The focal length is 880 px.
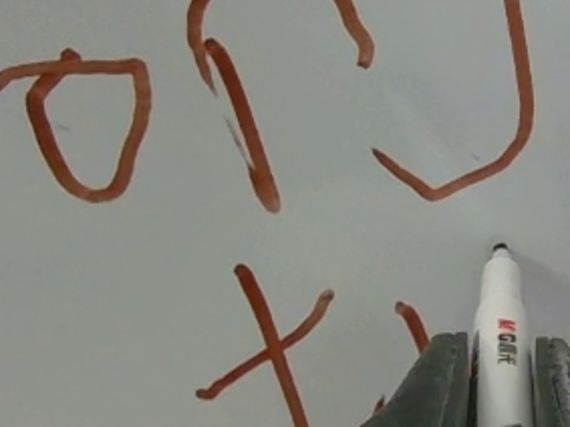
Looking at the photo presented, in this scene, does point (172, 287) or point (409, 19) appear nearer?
point (409, 19)

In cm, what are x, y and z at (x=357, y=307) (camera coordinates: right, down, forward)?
(1.5, 1.9, 18.2)

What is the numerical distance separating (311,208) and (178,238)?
0.025 m

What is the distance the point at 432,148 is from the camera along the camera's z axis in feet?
0.547

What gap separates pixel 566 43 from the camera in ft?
0.514

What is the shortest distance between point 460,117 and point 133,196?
62 millimetres

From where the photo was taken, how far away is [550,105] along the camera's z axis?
162 mm

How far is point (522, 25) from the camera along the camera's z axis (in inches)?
6.13

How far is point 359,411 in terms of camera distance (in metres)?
0.193

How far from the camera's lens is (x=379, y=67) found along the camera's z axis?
0.160 metres

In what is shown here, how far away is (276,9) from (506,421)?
0.083 metres

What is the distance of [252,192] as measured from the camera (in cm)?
17.2

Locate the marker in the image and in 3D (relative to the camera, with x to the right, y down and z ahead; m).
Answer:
[496,301], at (0.035, 0.015, 0.145)

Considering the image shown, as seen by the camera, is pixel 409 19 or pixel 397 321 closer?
pixel 409 19

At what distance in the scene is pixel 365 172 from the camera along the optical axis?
169 mm

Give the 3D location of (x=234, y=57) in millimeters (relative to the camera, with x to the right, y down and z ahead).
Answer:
(-8, -27, 161)

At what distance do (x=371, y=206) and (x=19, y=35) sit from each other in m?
0.067
